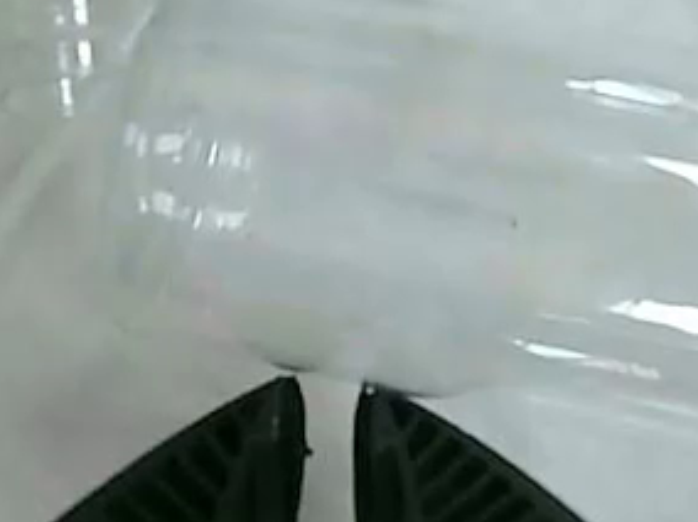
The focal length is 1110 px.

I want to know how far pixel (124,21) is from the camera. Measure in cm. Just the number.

14.2

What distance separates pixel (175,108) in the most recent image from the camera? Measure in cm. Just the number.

14.0

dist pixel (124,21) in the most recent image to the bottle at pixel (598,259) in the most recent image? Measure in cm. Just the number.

6.7

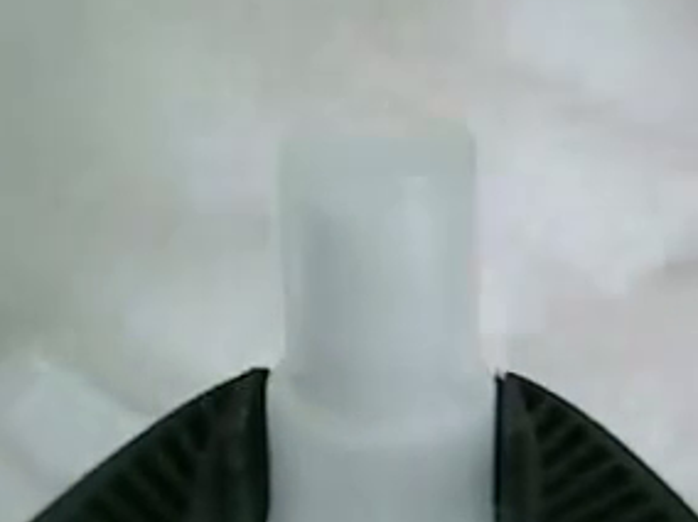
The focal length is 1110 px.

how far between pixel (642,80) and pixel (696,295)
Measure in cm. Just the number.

3.4

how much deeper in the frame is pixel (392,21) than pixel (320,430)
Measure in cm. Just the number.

2.9

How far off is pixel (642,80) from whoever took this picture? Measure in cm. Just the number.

15.3

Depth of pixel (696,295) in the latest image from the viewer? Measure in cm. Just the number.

16.5

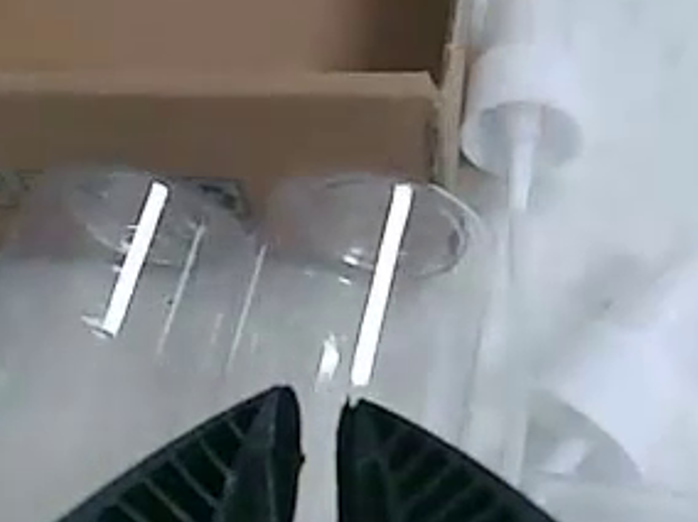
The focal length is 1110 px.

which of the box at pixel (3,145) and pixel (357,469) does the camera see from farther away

box at pixel (3,145)

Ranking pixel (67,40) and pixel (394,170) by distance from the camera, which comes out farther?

pixel (67,40)

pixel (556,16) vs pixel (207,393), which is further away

pixel (556,16)

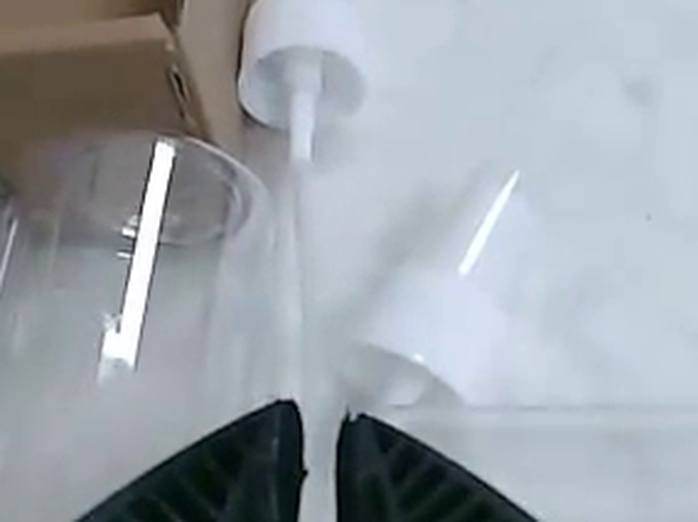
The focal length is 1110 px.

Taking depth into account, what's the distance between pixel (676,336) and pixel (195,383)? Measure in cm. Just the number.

8.7

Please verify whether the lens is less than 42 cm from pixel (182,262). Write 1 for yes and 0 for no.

1

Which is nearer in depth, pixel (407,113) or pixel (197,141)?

pixel (197,141)

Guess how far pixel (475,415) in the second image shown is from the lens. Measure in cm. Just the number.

12.3

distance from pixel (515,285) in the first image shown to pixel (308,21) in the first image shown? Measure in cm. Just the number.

4.2

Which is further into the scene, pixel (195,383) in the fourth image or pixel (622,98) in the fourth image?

pixel (622,98) in the fourth image

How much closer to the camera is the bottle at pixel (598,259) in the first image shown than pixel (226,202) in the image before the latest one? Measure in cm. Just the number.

8.2

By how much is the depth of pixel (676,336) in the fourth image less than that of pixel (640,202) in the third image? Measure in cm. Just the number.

3.2

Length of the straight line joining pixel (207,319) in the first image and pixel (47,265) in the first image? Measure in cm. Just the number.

2.1

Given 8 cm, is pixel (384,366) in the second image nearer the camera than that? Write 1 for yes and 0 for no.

0

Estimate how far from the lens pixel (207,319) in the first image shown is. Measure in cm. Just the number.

13.9

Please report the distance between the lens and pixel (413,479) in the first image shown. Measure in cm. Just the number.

11.2

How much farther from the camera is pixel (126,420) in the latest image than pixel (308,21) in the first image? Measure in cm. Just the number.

4.5

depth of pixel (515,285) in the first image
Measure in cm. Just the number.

13.6

